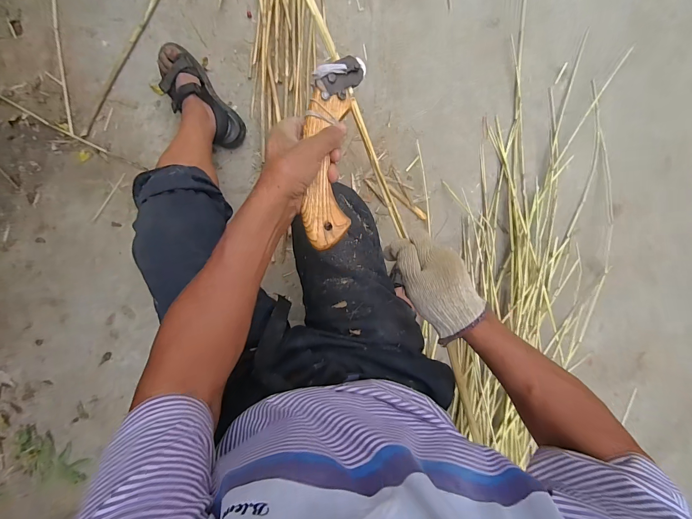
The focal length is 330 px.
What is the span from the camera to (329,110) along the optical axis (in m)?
0.381

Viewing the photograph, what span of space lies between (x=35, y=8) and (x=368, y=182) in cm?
98.4

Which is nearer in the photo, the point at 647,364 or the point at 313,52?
the point at 313,52

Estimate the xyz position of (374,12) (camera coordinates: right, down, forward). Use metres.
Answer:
(0.079, -0.687, 0.904)

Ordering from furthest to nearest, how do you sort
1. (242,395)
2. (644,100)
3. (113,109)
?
(644,100)
(113,109)
(242,395)

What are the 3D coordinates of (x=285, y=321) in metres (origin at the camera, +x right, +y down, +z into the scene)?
(-0.101, 0.104, 0.544)

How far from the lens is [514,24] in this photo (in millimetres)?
949

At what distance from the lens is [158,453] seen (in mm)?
249

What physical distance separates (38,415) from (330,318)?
3.103 ft

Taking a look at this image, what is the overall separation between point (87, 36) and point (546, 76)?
1.279 meters

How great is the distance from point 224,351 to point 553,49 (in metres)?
1.221

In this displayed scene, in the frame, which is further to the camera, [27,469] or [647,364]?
[647,364]

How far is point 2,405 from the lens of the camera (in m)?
0.860

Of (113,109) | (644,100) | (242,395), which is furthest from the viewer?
(644,100)

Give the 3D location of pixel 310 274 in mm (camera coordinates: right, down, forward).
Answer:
(-60, 26, 551)

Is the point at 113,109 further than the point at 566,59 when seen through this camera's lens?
No

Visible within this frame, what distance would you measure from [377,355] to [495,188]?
0.683 meters

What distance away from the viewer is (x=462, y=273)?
0.393m

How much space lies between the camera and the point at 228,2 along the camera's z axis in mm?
876

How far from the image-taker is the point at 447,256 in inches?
15.16

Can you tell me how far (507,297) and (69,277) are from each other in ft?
3.894

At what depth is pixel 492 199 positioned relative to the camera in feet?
3.051

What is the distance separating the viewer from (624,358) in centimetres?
98.2
